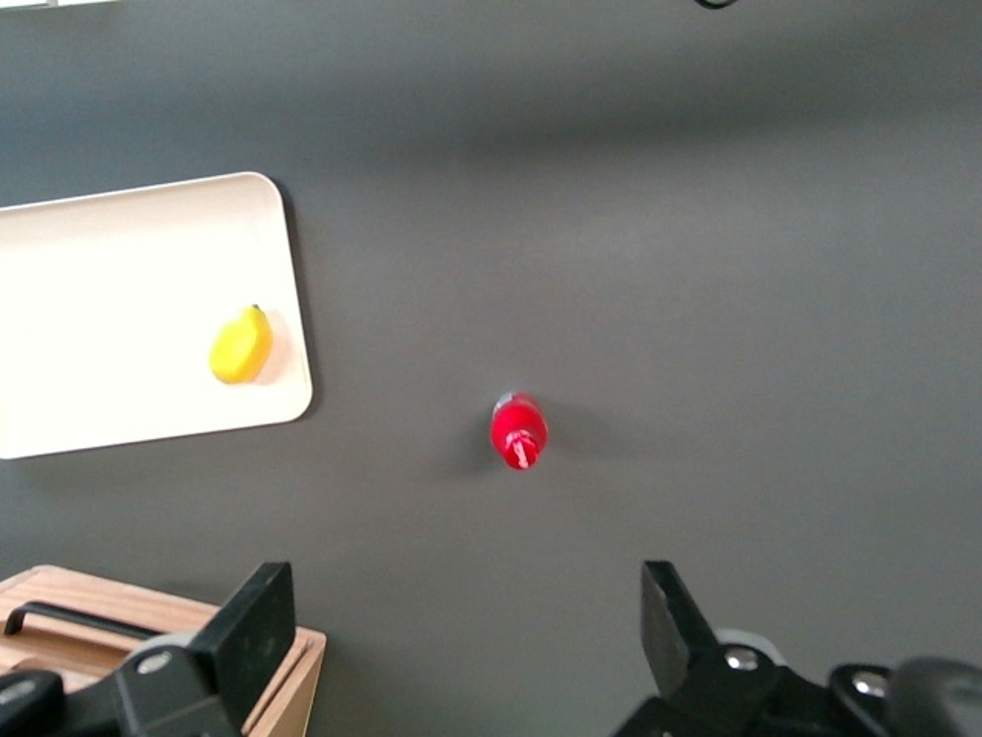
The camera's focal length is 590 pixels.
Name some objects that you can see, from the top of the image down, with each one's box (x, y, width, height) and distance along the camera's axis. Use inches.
white tray: [0, 172, 311, 287], 25.1 in
yellow pear: [210, 304, 63, 80], 23.5 in
red bottle: [489, 393, 59, 77], 21.2 in
wooden box: [0, 565, 327, 172], 20.9 in

